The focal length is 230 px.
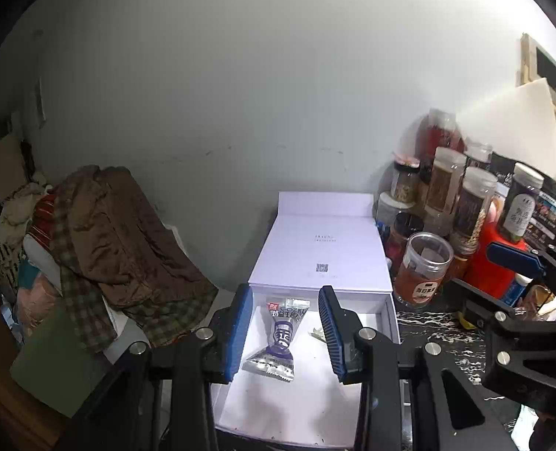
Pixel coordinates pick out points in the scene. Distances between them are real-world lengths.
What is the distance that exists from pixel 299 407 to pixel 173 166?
69.2 centimetres

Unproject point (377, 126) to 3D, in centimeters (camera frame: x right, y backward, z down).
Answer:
(20.7, -41.0, -20.9)

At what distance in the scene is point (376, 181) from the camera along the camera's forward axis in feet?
1.560

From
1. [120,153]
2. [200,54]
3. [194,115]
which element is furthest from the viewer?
[120,153]

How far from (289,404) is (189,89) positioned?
69.3cm

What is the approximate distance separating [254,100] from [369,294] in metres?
0.464

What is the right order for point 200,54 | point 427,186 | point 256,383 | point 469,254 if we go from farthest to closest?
point 200,54 > point 427,186 > point 469,254 > point 256,383

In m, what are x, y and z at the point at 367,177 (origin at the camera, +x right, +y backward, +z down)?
(0.202, -0.479, -0.111)

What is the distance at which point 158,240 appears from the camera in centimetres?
71.2

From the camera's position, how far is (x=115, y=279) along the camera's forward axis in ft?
1.719

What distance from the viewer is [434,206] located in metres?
0.331

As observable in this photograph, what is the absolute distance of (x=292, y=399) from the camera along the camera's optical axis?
0.231 metres

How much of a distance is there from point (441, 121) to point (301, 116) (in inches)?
11.62

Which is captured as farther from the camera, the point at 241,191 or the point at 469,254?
the point at 241,191

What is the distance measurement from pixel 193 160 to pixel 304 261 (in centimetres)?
44.7

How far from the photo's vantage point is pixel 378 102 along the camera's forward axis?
380 millimetres

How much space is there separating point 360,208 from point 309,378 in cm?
37.3

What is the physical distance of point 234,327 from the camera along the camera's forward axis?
0.269 ft

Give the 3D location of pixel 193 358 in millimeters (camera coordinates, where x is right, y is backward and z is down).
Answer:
(-29, -62, 44)

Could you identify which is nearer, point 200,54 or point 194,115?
point 200,54

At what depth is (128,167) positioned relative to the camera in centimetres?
70.9

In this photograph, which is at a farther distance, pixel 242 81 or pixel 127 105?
pixel 127 105

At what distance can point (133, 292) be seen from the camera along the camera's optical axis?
1.883 ft
